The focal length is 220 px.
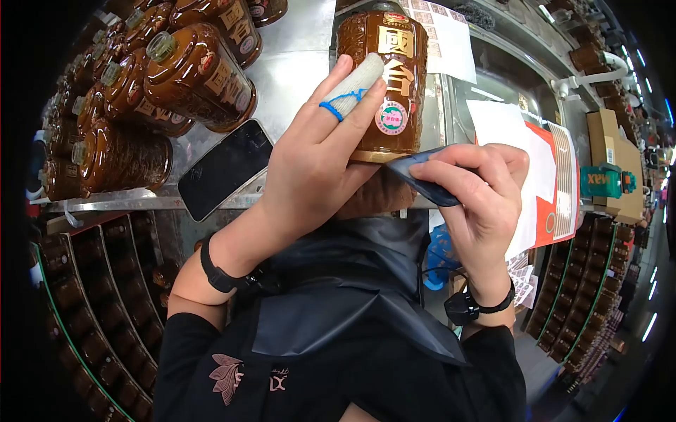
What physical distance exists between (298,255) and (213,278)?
14.0 centimetres

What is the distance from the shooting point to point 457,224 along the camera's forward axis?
0.163 meters

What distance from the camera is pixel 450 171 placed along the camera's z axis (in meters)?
0.135

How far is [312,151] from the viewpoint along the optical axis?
0.459 feet

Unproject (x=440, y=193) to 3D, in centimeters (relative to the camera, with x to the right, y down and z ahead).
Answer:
(6.0, -1.4, 14.5)

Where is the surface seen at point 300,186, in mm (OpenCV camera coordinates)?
(-39, -19, 149)

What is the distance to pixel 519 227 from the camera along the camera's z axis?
1.118 feet

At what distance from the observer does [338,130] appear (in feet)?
0.466

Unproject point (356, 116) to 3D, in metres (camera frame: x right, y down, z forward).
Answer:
(0.001, -0.069, 0.145)

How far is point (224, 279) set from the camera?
0.208 m

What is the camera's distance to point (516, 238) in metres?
0.342

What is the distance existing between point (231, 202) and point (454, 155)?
0.269 m

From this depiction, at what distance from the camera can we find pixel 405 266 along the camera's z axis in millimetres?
370

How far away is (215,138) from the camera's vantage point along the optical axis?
0.248 metres
